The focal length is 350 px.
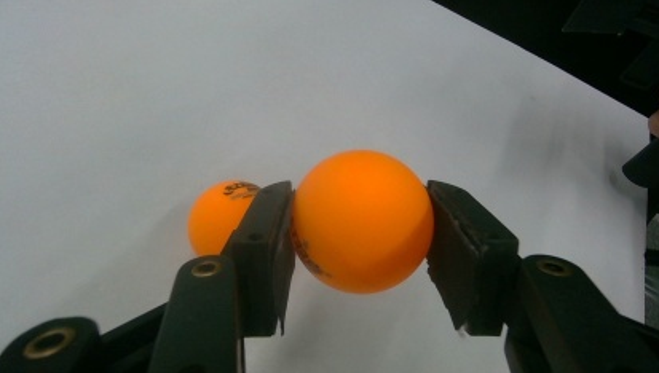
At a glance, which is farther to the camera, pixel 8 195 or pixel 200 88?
pixel 200 88

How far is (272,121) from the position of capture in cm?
22.4

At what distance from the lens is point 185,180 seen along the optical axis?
18.3 centimetres

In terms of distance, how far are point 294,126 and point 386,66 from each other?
11.7 cm

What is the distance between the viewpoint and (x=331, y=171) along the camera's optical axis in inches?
3.04

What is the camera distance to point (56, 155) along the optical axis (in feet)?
0.568

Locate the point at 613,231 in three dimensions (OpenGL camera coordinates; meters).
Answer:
(0.201, -0.032, -0.245)

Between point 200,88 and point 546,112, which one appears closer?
point 200,88

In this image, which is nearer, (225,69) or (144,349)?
(144,349)

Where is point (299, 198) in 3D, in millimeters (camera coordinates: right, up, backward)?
(-7, -3, -80)

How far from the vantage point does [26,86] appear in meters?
0.192

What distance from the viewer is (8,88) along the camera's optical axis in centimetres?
18.8

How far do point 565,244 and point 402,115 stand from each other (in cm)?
14.0

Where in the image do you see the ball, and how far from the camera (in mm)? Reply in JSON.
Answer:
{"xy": [363, 220], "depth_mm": 71}

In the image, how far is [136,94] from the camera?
0.209 m

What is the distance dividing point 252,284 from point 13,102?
204 mm

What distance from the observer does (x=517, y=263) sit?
0.221ft

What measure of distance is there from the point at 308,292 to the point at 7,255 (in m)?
0.128
